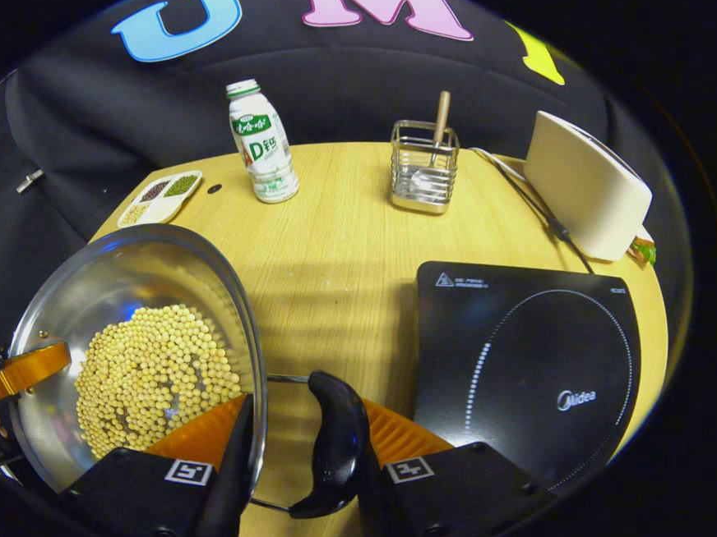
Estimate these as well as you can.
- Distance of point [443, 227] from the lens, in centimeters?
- 30.7 cm
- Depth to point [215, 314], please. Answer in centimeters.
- 15.9 cm
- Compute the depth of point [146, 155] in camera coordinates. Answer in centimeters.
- 45.6 cm
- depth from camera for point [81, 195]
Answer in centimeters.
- 39.3 cm
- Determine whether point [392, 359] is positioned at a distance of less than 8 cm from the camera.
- no
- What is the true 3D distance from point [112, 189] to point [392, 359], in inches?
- 31.6 in
